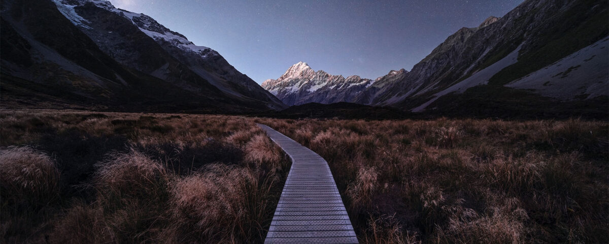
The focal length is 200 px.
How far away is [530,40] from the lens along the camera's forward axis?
2667 inches

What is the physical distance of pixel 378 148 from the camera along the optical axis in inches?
300

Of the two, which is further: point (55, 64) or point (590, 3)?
point (55, 64)

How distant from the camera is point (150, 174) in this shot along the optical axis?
3879 millimetres

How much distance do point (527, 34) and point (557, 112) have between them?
73.1 metres

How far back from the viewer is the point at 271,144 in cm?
813

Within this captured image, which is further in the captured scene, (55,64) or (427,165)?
(55,64)

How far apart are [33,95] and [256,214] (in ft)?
243

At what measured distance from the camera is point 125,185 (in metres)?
3.71

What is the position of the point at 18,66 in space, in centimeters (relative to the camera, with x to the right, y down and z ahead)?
(-8986, -1746, 6228)

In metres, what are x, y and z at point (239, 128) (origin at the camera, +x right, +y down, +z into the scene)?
(-4.76, 0.46, 14.45)

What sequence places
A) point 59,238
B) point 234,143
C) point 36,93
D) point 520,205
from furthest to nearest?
point 36,93, point 234,143, point 520,205, point 59,238

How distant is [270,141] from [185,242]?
6.75m

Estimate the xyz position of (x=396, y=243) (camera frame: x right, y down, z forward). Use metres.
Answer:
(1.16, 1.53, 2.51)

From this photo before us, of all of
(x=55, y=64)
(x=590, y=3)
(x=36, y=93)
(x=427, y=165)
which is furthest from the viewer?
(x=55, y=64)

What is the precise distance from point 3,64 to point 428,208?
353ft

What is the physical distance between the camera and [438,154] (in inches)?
243

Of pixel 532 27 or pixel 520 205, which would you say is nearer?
pixel 520 205

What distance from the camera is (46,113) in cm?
1922

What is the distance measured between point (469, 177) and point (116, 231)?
6.45 meters

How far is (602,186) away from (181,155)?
8.96 metres

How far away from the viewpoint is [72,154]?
16.8 feet

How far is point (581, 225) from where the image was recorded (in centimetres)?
261
